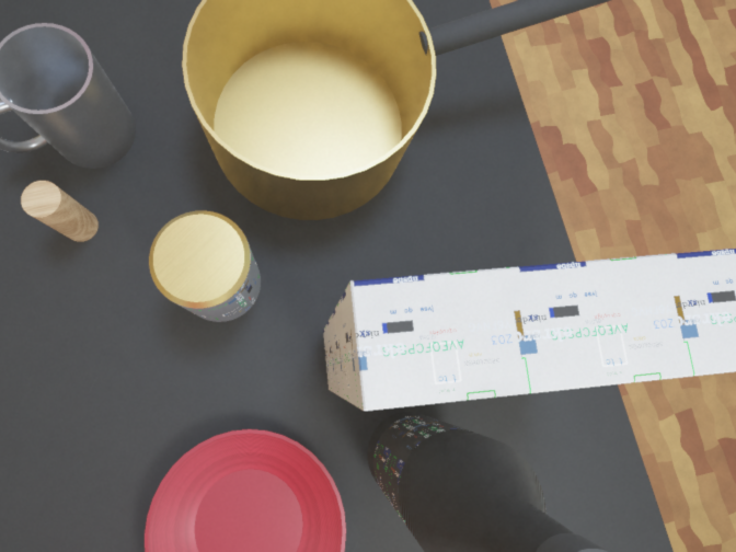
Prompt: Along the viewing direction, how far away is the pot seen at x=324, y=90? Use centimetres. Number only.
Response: 52.1

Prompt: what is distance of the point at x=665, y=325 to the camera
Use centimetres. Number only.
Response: 23.5

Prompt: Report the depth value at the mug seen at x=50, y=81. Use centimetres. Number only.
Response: 44.6

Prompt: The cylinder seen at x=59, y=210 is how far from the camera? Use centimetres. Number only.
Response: 39.8

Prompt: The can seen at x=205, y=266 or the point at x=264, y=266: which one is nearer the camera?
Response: can seen at x=205, y=266

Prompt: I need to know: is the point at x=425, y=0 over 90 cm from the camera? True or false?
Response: False.

